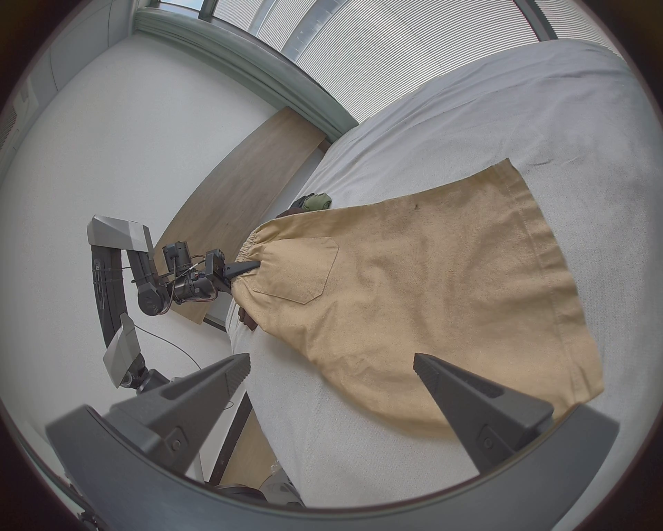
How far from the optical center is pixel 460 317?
0.427 feet

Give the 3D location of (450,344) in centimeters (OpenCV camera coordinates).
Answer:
(10.1, 6.6, 12.5)

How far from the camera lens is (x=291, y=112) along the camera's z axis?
1.063m

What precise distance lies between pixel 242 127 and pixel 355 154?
0.921m

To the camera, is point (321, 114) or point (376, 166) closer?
point (376, 166)

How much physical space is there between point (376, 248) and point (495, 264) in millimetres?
146

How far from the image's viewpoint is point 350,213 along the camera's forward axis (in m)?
0.284

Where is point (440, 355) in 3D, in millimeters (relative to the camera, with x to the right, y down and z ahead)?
(92, 76, 127)

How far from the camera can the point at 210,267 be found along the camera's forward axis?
28.5 cm

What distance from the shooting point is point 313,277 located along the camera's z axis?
0.271 m

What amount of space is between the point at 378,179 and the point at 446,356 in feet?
1.230

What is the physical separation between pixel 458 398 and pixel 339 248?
0.253 m

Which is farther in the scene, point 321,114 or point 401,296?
point 321,114

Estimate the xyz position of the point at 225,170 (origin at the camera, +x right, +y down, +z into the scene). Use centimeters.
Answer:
(-59.4, -53.8, 84.8)

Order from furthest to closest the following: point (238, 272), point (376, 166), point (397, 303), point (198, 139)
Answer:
point (198, 139), point (376, 166), point (238, 272), point (397, 303)

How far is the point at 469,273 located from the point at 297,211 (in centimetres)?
50.9

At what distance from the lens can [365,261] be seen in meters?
0.244

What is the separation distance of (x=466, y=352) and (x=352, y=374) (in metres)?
0.111

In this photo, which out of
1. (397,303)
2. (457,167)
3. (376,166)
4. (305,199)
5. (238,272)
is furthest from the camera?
(305,199)

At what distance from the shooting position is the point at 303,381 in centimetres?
22.8

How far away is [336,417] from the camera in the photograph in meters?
0.160

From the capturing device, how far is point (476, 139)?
201mm

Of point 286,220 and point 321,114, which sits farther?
point 321,114
